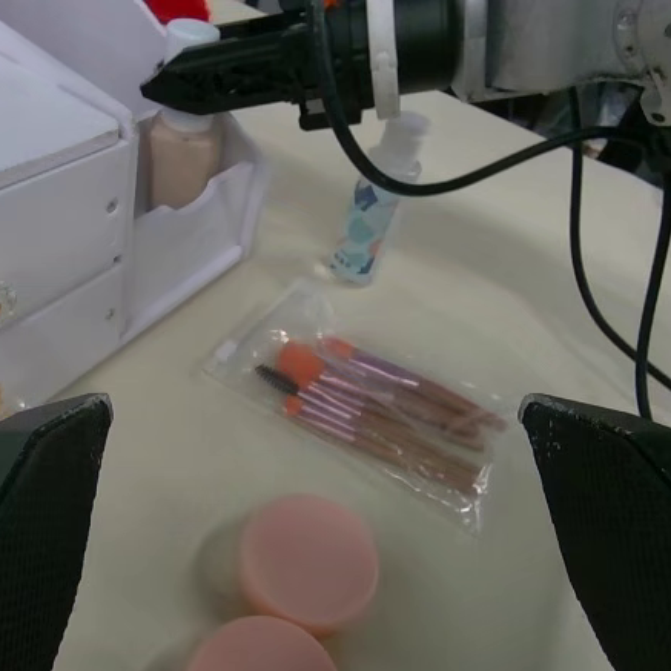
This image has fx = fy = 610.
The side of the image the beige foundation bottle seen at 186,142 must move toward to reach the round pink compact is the right.
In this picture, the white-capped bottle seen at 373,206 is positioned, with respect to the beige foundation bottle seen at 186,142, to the right.
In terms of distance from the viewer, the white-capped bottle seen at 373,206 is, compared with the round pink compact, farther.
